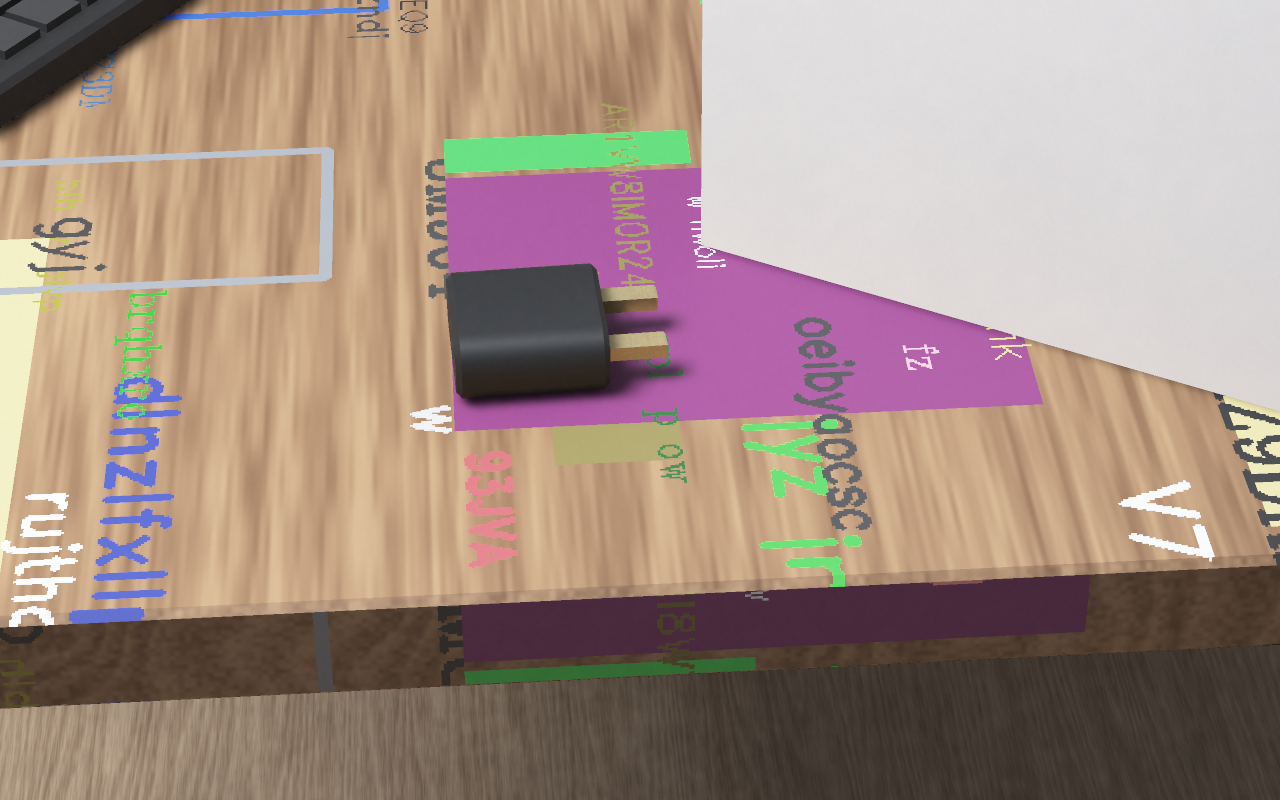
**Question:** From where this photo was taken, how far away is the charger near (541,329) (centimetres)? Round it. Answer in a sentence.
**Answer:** The depth at the charger near (541,329) is 82 cm.

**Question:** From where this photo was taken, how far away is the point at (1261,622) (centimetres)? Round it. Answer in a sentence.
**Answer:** The depth at the point at (1261,622) is 78 cm.

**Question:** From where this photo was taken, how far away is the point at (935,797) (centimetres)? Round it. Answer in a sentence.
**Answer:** The depth at the point at (935,797) is 177 cm.

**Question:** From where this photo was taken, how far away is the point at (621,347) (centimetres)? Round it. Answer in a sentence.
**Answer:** The depth at the point at (621,347) is 83 cm.

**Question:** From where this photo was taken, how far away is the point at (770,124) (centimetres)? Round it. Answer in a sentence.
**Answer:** The depth at the point at (770,124) is 85 cm.

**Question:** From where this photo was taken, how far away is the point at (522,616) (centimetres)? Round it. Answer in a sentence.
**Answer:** The depth at the point at (522,616) is 77 cm.

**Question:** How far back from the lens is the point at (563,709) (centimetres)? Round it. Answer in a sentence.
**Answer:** Measured from the camera, the point at (563,709) is 183 cm away.

